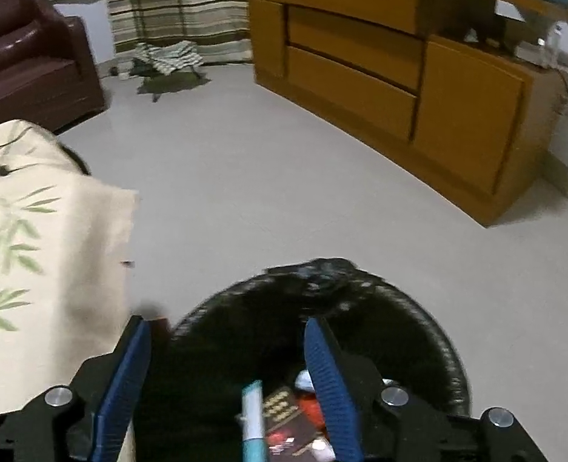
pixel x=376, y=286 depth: 31.3 cm.
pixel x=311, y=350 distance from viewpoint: 10.9 cm.
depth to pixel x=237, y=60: 210.5 cm.
